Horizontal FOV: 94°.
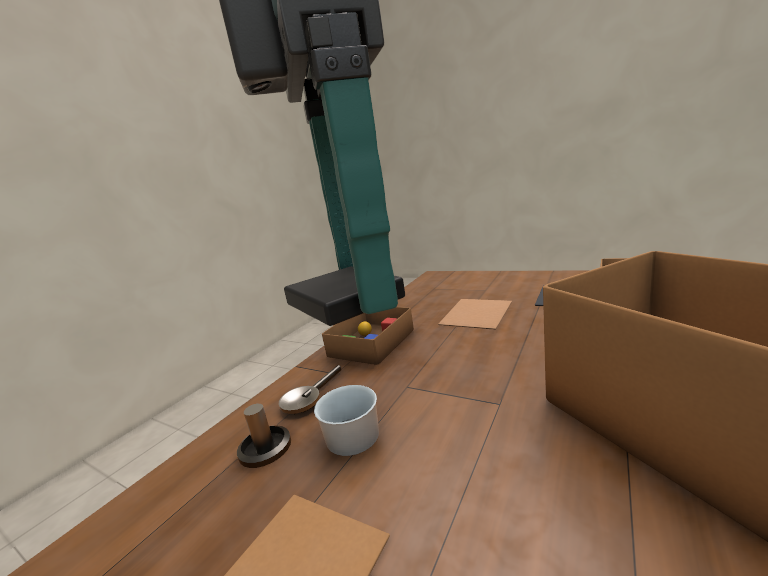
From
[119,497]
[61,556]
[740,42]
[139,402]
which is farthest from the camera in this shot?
[740,42]

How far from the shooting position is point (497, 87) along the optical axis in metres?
2.984

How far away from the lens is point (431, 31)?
10.143 ft

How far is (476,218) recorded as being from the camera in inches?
135.10

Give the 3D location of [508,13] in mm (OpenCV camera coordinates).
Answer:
(964, -2125, 2781)

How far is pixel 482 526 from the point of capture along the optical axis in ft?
1.066

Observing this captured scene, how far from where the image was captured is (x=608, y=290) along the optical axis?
1.545 ft

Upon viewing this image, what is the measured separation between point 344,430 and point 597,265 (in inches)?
127.55

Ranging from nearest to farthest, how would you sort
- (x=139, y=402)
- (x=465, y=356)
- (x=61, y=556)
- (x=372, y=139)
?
(x=372, y=139), (x=61, y=556), (x=465, y=356), (x=139, y=402)

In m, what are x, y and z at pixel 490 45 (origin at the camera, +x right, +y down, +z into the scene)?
(0.863, -1.964, 2.910)

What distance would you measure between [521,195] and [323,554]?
3288 mm

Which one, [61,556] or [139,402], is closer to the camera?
[61,556]

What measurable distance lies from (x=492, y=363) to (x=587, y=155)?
2.907 metres

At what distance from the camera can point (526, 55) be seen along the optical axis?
9.228ft

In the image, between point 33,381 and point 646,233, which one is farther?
point 646,233

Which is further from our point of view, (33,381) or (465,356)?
(33,381)

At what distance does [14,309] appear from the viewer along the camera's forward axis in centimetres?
158.5

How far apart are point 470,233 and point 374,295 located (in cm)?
349.0

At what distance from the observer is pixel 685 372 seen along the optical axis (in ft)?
0.985

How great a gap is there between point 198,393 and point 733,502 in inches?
98.73

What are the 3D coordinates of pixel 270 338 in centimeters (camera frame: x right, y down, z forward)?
(-88.9, 39.6, 281.4)

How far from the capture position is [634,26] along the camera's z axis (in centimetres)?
245.6

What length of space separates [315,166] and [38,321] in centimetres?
221.6
